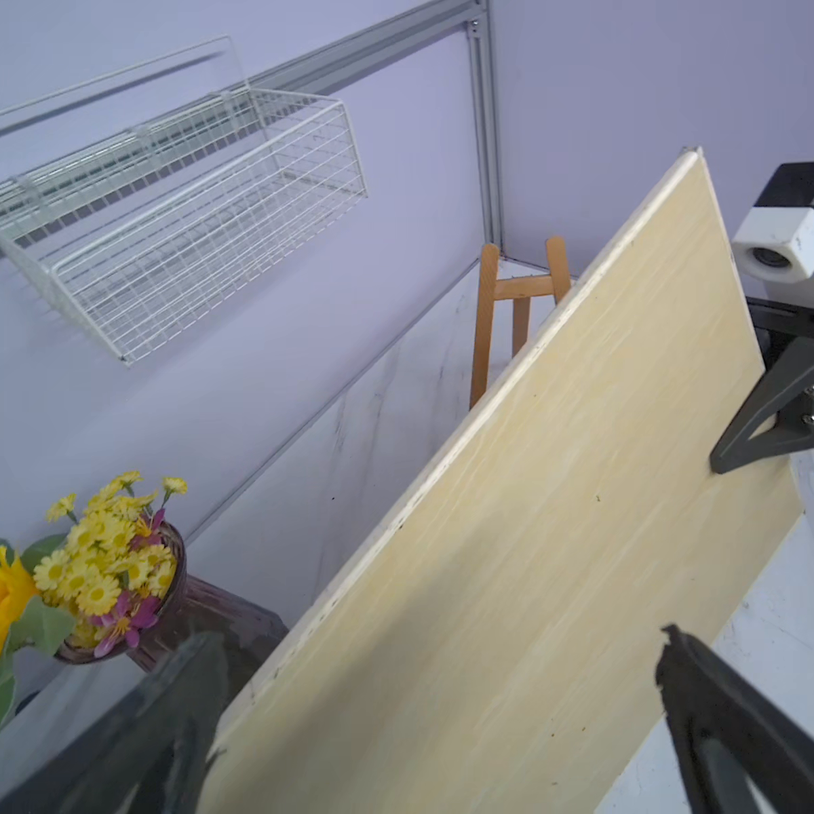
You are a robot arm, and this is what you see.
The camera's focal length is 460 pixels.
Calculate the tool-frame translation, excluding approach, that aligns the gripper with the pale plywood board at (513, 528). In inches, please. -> 1.0 right, 1.6 down
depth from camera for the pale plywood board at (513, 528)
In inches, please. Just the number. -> 7.4
